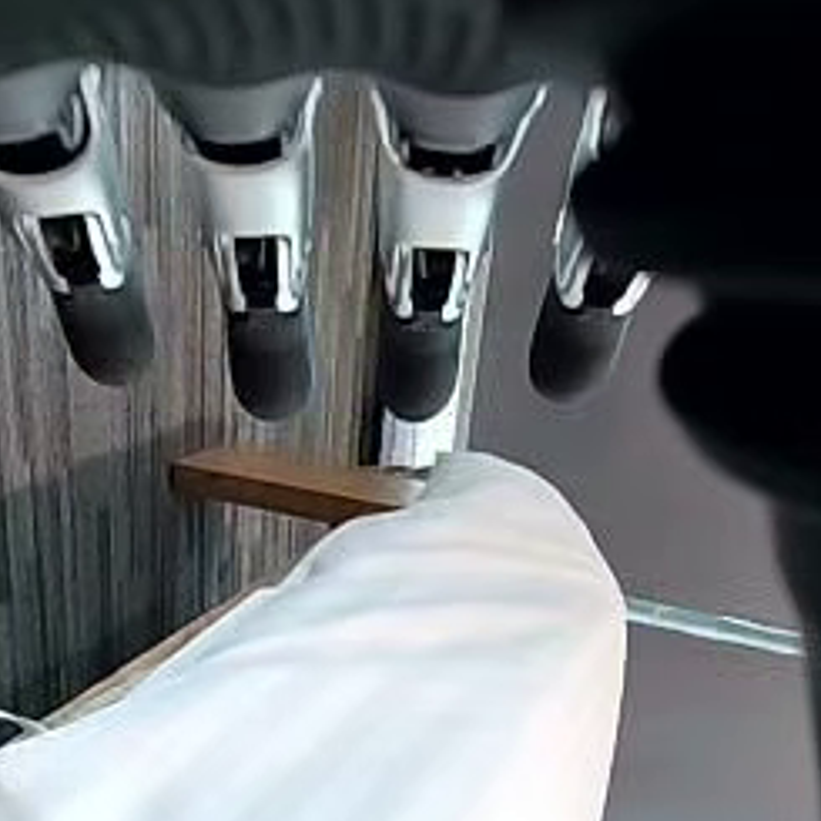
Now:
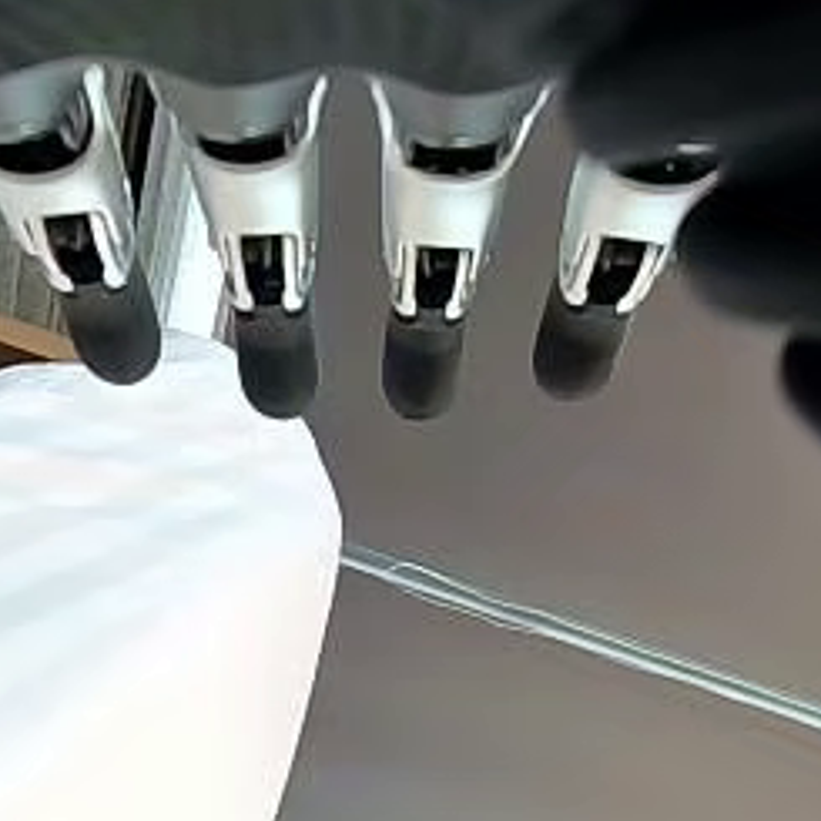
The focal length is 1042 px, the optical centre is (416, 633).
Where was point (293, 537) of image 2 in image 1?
[591, 637]
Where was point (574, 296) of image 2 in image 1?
on the gripper
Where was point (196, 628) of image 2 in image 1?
[544, 746]
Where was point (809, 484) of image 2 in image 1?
out of view
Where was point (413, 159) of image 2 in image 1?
on the gripper
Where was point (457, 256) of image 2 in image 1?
on the gripper
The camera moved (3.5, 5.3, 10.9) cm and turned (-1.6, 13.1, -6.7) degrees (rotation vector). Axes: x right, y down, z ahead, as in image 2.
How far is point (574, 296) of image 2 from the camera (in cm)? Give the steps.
Same point in image 1: it moves with the camera, so can't triangulate
Estimated depth ≈ 15.3 cm
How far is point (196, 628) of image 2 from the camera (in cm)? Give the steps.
Same point in image 1: (544, 746)
Lens distortion: small
Corrected for the turn = (544, 746) rotated by (1.6, -13.1, 6.7) degrees = (293, 717)
Parallax in x = 293 - 196 = 97 px
Pixels from centre = 293 - 416 = -123 px
Depth = (focal length × move right - pixels from centre × move ahead) / parallax = (1042 × 3.5 - (-123) × 10.9) / 97 = (3647 - (-1340.7)) / 97 = 4987.7 / 97 = 51.4 cm
